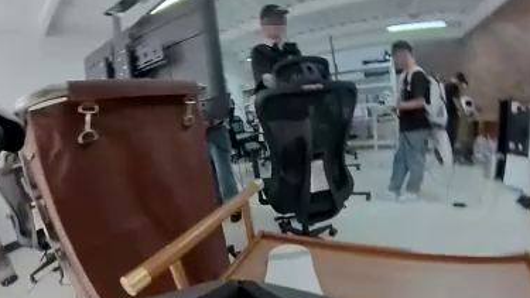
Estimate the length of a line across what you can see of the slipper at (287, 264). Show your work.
True size ≈ 10.2 cm
Opposite edges: (267, 260), (316, 271)
Size in the image = √((316 - 267)² + (271 - 260)²) = 50 px
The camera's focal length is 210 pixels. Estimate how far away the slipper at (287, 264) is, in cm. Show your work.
Distance from the camera = focal length · true size / size in the image = 210 · 10.2 / 50 = 42.8 cm
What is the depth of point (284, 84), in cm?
92.2
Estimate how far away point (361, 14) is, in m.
3.42
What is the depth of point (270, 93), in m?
0.93
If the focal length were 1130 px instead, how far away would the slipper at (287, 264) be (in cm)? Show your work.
Distance from the camera = focal length · true size / size in the image = 1130 · 10.2 / 50 = 230.5 cm
